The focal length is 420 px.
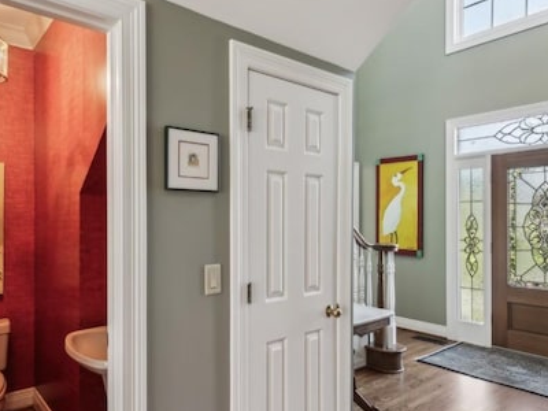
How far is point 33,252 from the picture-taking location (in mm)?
2953

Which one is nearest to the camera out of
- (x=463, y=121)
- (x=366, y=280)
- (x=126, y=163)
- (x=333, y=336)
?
(x=126, y=163)

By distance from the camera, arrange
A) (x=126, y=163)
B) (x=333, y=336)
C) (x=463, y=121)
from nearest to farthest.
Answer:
(x=126, y=163) → (x=333, y=336) → (x=463, y=121)

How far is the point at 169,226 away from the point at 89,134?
0.99m

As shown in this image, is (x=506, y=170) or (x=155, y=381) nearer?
(x=155, y=381)

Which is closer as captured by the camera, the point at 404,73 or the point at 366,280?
the point at 366,280

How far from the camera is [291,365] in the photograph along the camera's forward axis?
1.96 metres

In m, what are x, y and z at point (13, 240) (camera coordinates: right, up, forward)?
(-1.89, -0.25, 2.87)

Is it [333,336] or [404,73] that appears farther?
[404,73]

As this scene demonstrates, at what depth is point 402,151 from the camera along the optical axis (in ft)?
18.0

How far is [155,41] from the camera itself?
4.89 ft

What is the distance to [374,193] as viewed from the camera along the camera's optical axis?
18.9 feet

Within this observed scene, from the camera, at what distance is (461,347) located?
4604 mm

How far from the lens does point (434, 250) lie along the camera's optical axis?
5.12 metres

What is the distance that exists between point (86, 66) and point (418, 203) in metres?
4.19

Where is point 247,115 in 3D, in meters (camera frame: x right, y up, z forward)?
(-0.12, 0.38, 1.76)

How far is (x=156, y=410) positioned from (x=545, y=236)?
4.24m

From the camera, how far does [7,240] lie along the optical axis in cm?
284

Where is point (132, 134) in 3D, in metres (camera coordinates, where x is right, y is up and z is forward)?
(-0.49, 0.24, 1.39)

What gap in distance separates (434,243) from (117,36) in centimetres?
458

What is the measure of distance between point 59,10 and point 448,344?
4812mm

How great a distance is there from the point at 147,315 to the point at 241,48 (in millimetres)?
1130

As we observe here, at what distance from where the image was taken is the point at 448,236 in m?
4.97
